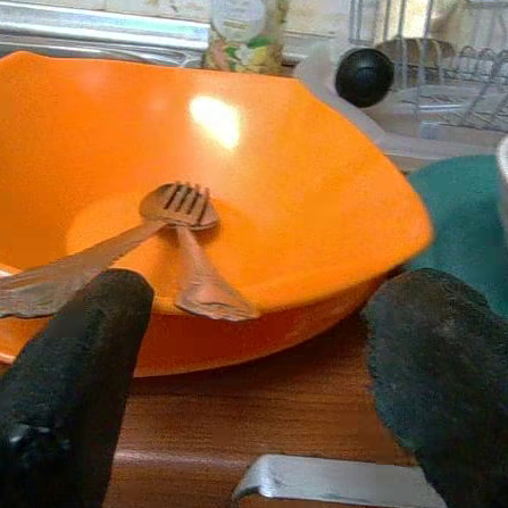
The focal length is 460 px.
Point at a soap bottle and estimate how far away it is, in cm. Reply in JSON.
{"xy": [249, 7], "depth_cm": 44.0}
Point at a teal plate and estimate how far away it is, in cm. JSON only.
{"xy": [459, 186], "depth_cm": 26.1}
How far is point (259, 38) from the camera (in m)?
0.450
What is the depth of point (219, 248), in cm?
22.2
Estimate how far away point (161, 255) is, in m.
0.211
